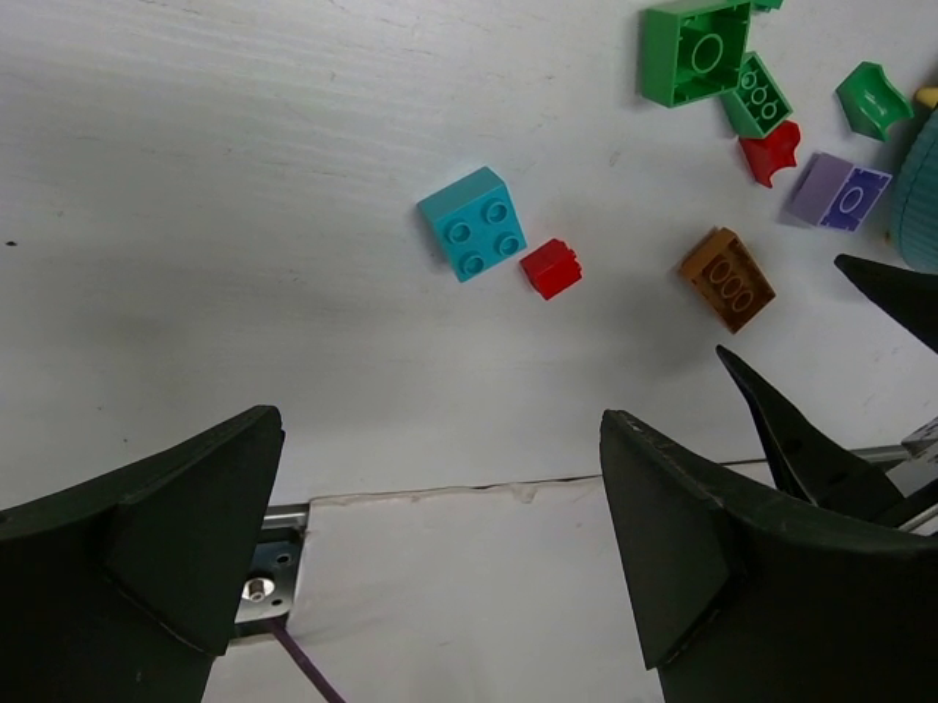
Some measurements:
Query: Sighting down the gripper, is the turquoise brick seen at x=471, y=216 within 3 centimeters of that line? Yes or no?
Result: Yes.
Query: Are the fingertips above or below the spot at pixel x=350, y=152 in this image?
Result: Below.
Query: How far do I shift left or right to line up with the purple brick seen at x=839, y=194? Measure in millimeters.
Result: Right by 189 millimeters.
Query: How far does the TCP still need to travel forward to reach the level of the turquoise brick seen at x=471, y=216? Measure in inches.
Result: 3.9 inches.
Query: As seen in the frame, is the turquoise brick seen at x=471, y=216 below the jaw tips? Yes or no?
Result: No.
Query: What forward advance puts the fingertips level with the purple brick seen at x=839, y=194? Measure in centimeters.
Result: 15.6 centimeters.
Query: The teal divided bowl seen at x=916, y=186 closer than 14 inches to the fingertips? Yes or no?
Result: Yes.
